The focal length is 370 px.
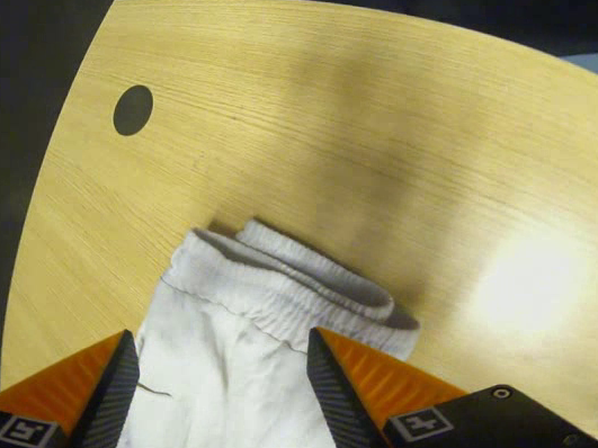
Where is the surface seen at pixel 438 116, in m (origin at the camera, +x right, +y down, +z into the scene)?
(0.093, -0.073, 0.211)

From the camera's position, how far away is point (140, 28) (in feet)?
1.036

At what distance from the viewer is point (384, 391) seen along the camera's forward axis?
0.338 feet

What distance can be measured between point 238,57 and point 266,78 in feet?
0.128

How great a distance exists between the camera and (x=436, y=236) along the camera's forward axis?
8.23 inches

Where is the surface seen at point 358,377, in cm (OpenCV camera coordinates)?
(2.3, 5.9, 11.3)

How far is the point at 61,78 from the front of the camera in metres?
0.332

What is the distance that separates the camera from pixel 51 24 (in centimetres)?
28.0

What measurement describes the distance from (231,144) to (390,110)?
0.121 meters

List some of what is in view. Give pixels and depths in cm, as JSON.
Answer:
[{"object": "trousers", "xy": [221, 403], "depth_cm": 23.0}, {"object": "worktop", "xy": [387, 132], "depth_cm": 22.3}]

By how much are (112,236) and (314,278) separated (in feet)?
0.656

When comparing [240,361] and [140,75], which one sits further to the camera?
[140,75]

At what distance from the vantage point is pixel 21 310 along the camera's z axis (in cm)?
35.8

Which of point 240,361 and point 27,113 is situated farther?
point 27,113

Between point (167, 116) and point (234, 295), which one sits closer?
point (234, 295)

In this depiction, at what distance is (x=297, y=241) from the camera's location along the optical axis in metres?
0.240

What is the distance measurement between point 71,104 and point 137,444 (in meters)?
0.442

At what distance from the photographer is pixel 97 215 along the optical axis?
0.311 meters
